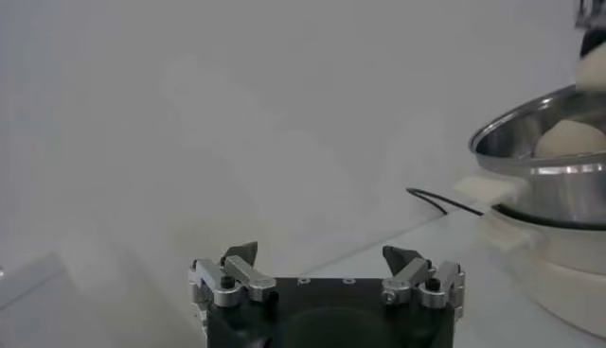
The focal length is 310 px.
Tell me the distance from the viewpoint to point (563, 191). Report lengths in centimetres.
28.0
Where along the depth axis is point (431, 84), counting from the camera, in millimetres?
624
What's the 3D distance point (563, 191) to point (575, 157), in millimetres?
33
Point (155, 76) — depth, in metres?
0.565
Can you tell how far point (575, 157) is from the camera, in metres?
0.266
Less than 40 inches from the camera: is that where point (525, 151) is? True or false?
true
